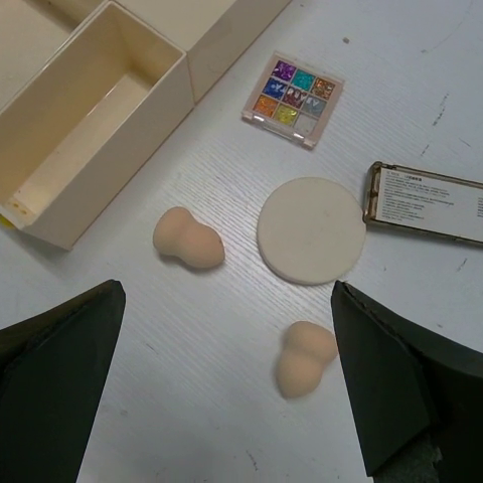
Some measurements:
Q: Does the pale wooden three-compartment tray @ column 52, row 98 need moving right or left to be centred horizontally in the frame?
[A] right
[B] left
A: A
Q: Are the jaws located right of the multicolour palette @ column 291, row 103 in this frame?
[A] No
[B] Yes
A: A
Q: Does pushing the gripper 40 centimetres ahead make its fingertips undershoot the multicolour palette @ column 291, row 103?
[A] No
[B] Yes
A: A
